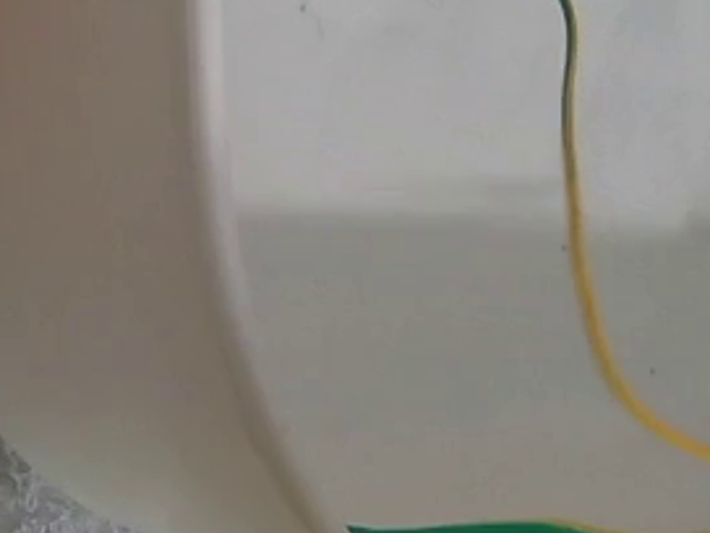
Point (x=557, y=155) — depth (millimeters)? Roughly 243 millimeters from the viewpoint.
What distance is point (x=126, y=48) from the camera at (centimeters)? Depth: 7.9 centimeters.
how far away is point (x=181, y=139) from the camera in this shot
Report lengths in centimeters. Looks like 7.4 centimeters.
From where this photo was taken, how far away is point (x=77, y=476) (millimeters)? Around 118 millimeters.
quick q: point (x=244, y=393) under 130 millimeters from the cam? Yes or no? yes
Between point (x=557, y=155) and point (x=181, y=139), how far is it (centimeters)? roughly 18.0 centimeters
